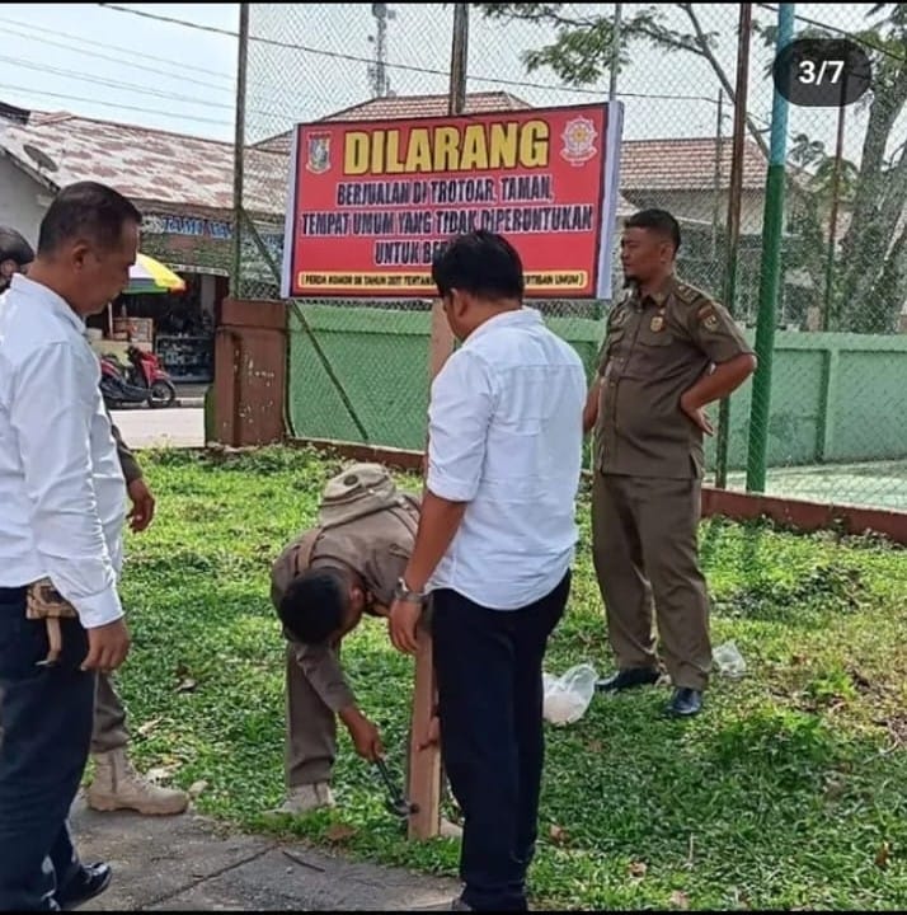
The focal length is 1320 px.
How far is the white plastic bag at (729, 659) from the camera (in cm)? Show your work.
Opposite edges: (731, 640), (731, 679)
True size ≈ 15.0 cm
Apparent size = 679 − 640 = 39 px
Distance = focal length × true size / apparent size = 1320 × 15.0 / 39 = 507.7 cm
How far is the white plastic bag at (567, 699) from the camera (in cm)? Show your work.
Opposite edges: (571, 667), (571, 724)
True size ≈ 19.8 cm
Apparent size = 724 − 667 = 57 px
Distance = focal length × true size / apparent size = 1320 × 19.8 / 57 = 458.5 cm
